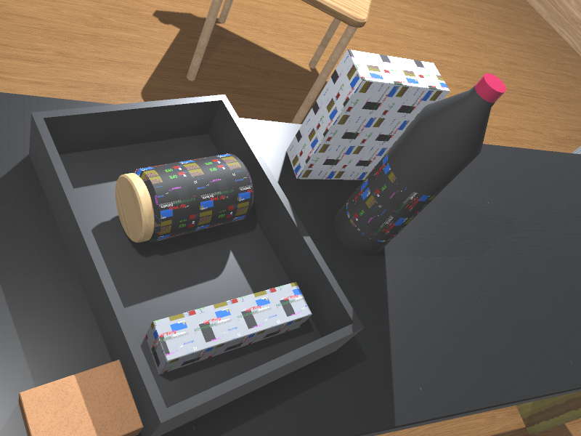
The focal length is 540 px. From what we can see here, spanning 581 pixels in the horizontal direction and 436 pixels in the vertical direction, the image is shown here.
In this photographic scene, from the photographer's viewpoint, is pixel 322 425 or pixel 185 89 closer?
pixel 322 425

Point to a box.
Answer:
(83, 405)

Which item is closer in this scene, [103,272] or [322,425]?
[103,272]

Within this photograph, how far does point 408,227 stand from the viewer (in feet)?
2.889

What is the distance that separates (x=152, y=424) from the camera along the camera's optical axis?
50.5 centimetres

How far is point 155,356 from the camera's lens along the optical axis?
581 millimetres

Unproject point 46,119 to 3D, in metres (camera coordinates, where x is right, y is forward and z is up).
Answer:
(-0.284, 0.624, 0.114)

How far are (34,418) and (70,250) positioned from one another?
0.626ft

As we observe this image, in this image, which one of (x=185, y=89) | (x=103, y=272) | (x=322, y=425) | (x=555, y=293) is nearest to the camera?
(x=103, y=272)

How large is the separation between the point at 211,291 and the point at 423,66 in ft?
1.423

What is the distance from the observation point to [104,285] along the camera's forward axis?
536 mm

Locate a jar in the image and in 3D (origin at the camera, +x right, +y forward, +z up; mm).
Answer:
(183, 197), at (-124, 623, 24)

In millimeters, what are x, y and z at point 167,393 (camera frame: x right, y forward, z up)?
(-131, 574, -187)

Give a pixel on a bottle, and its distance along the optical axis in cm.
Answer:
(417, 167), 66.2 cm

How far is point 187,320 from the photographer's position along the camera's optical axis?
58.4 centimetres

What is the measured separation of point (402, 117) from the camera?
77.9cm

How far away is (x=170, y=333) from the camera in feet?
1.865

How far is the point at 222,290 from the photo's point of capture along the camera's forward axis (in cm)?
67.1

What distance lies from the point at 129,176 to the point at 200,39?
3.801ft

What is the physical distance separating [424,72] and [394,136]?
0.346ft
